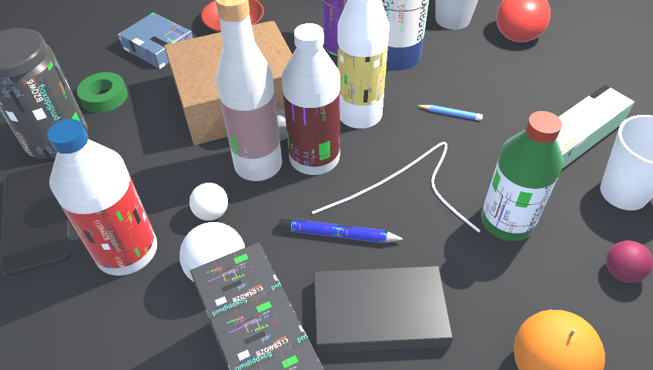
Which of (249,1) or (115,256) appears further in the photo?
(249,1)

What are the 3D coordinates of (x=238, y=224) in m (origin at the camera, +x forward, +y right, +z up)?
(0.649, -0.101, -0.045)

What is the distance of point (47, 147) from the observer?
69.7cm

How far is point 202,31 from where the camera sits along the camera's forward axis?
0.890m

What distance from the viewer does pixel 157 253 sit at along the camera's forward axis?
625mm

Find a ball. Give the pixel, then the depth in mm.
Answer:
(629,261), 566 mm

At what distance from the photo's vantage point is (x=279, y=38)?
0.764m

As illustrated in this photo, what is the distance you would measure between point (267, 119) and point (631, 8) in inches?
25.93

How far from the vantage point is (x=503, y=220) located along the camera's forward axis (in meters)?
0.608

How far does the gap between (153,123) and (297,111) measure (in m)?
0.242

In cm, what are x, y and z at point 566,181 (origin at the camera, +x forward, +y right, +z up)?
(68.2, 28.8, 0.4)

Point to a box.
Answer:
(380,310)

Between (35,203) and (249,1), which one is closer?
(35,203)

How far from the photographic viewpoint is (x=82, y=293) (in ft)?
1.953

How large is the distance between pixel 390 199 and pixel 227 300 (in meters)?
0.263

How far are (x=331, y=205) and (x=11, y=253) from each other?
355 millimetres

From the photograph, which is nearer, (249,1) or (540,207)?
(540,207)

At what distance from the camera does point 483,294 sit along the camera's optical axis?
587 millimetres

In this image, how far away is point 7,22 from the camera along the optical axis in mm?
913
